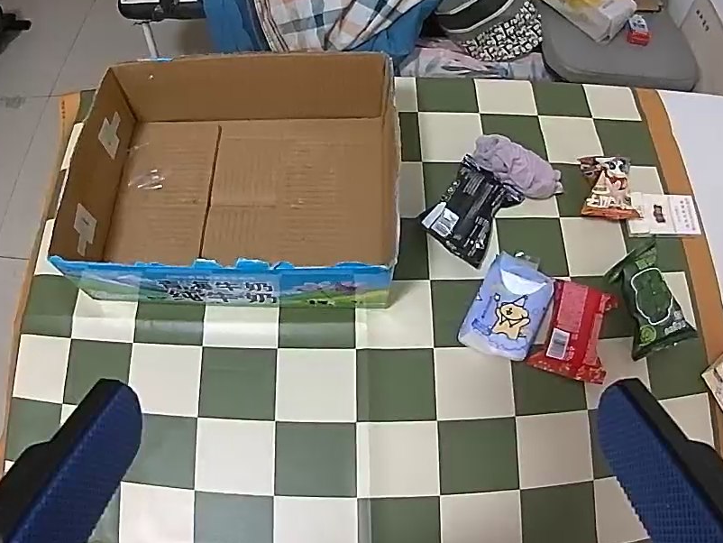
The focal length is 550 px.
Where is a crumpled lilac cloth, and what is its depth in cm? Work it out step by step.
Position in the image: (514, 161)
Opposite edges: (475, 142), (555, 196)
Apparent span = √((555 - 475)² + (196 - 142)²) = 97 px
True span ≈ 11.1 cm
Depth = focal length · true span / apparent span = 550 · 11.1 / 97 = 62.9 cm
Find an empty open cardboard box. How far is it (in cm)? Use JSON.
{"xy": [239, 183], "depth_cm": 61.8}
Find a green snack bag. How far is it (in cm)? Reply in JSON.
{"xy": [654, 302], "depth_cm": 52.1}
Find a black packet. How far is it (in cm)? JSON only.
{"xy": [469, 210], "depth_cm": 59.4}
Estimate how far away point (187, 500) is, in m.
0.465
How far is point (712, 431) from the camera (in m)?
0.493
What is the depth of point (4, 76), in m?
1.654
